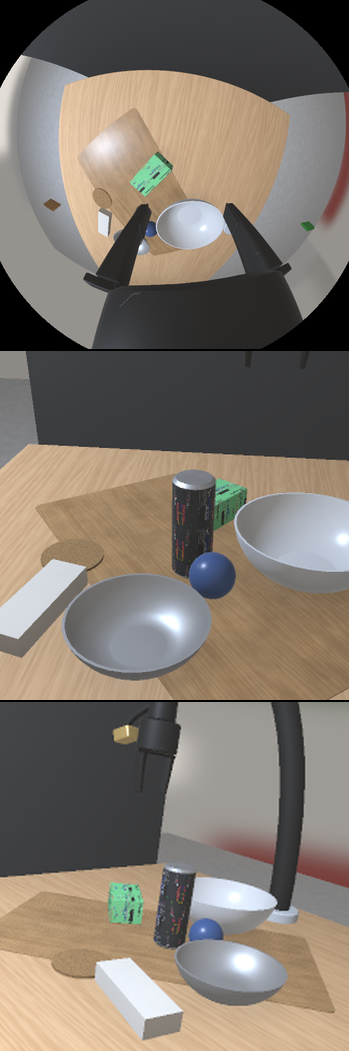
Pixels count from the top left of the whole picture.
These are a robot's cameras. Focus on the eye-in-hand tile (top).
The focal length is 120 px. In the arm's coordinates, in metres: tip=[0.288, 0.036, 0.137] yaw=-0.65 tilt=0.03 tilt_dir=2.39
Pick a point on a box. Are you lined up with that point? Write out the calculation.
Box: at (152, 173)
Going straight down, the gripper lands at: (183, 158)
Offset right in the picture ≈ -0.077 m
Offset up in the picture ≈ -0.029 m
Picture right, in the arm's axes = (cos(yaw), sin(yaw)) = (cos(-0.65), sin(-0.65)) = (0.796, -0.605)
Picture up, in the arm's axes = (-sin(yaw), cos(yaw)) = (0.605, 0.796)
Move = offset right × picture right + offset up × picture up = -0.077 × (0.796, -0.605) + (-0.029) × (0.605, 0.796) = (-0.079, 0.024) m
Goal = tip + move = (0.288, 0.036) + (-0.079, 0.024) = (0.209, 0.060) m
Length of the move = √((-0.079)² + 0.024²) = 0.083 m
Lined up (within 0.02 m)? 0.083 ≥ 0.02, so no
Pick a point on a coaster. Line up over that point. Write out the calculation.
Coaster: at (101, 198)
Going straight down, the gripper lands at: (183, 158)
Offset right in the picture ≈ -0.286 m
Offset up in the picture ≈ -0.137 m
Picture right, in the arm's axes = (cos(yaw), sin(yaw)) = (cos(-0.65), sin(-0.65)) = (0.796, -0.605)
Picture up, in the arm's axes = (-sin(yaw), cos(yaw)) = (0.605, 0.796)
Move = offset right × picture right + offset up × picture up = -0.286 × (0.796, -0.605) + (-0.137) × (0.605, 0.796) = (-0.311, 0.064) m
Goal = tip + move = (0.288, 0.036) + (-0.311, 0.064) = (-0.023, 0.100) m
Length of the move = √((-0.311)² + 0.064²) = 0.318 m
Already lined up (within 0.02 m)? 0.318 ≥ 0.02, so no
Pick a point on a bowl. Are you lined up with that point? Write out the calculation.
Bowl: at (190, 224)
Going straight down, the gripper lands at: (183, 158)
Offset right in the picture ≈ 0.029 m
Offset up in the picture ≈ -0.224 m
Picture right, in the arm's axes = (cos(yaw), sin(yaw)) = (cos(-0.65), sin(-0.65)) = (0.796, -0.605)
Picture up, in the arm's axes = (-sin(yaw), cos(yaw)) = (0.605, 0.796)
Move = offset right × picture right + offset up × picture up = 0.029 × (0.796, -0.605) + (-0.224) × (0.605, 0.796) = (-0.112, -0.196) m
Goal = tip + move = (0.288, 0.036) + (-0.112, -0.196) = (0.176, -0.160) m
Length of the move = √((-0.112)² + (-0.196)²) = 0.226 m
Lined up (within 0.02 m)? 0.226 ≥ 0.02, so no
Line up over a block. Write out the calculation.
Block: at (104, 222)
Going straight down, the gripper lands at: (183, 158)
Offset right in the picture ≈ -0.296 m
Offset up in the picture ≈ -0.235 m
Picture right, in the arm's axes = (cos(yaw), sin(yaw)) = (cos(-0.65), sin(-0.65)) = (0.796, -0.605)
Picture up, in the arm's axes = (-sin(yaw), cos(yaw)) = (0.605, 0.796)
Move = offset right × picture right + offset up × picture up = -0.296 × (0.796, -0.605) + (-0.235) × (0.605, 0.796) = (-0.378, -0.008) m
Goal = tip + move = (0.288, 0.036) + (-0.378, -0.008) = (-0.090, 0.028) m
Length of the move = √((-0.378)² + (-0.008)²) = 0.378 m
Already lined up (within 0.02 m)? 0.378 ≥ 0.02, so no
